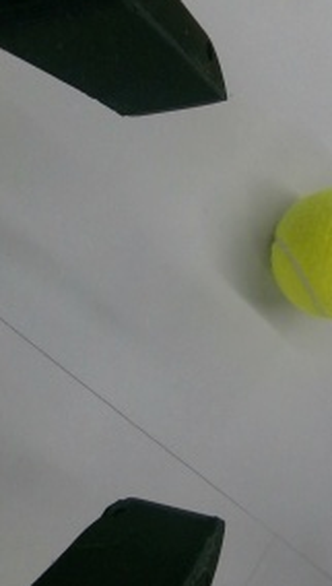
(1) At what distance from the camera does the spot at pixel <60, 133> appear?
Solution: 186 millimeters.
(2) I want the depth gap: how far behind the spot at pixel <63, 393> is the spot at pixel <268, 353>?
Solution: 52 millimeters.
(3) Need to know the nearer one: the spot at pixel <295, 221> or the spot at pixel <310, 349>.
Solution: The spot at pixel <295, 221>.
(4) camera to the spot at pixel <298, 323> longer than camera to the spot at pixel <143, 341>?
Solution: Yes.
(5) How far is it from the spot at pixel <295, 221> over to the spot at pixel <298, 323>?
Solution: 70 millimeters.
